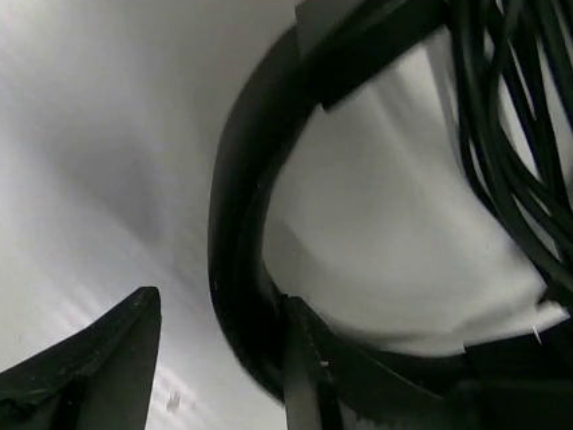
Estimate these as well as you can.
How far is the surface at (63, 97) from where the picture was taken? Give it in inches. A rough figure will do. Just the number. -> 5
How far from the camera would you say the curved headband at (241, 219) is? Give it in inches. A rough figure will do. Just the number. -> 5
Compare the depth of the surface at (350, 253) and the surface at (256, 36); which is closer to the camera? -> surface at (256, 36)
